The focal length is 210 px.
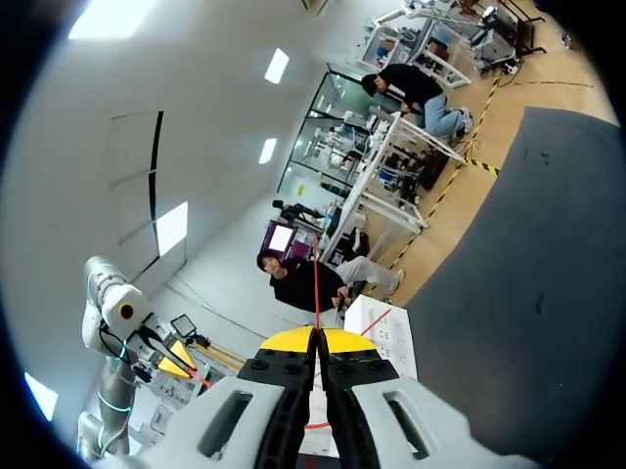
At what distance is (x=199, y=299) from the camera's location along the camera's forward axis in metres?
2.544

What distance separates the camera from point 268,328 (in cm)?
264.8

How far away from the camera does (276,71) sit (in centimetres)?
257.6

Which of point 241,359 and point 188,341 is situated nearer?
point 188,341

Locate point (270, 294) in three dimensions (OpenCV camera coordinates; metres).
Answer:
(-0.768, 0.885, 3.167)

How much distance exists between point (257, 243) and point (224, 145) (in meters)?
2.059

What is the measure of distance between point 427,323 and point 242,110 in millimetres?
3309

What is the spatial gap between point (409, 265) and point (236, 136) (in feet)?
9.892

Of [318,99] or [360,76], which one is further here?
[318,99]

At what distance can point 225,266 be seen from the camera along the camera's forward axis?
324.6 cm

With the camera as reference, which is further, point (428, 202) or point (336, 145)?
point (336, 145)

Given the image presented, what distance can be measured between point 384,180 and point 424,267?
1.942 meters

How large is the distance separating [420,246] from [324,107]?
4.868 metres

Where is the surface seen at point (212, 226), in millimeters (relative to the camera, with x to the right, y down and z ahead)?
(-1960, -245, 3477)

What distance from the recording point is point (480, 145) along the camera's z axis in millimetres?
1188

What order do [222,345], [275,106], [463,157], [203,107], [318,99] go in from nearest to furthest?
[463,157]
[203,107]
[222,345]
[275,106]
[318,99]

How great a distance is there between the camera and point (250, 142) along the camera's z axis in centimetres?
336.2

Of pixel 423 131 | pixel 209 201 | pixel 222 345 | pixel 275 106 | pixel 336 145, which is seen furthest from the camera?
pixel 275 106

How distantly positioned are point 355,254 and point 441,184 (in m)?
1.787

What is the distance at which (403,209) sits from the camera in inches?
91.21

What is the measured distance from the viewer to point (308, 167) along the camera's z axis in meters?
4.975

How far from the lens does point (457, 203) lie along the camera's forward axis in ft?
4.529

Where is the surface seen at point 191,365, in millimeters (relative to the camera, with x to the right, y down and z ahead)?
(-158, 157, 184)
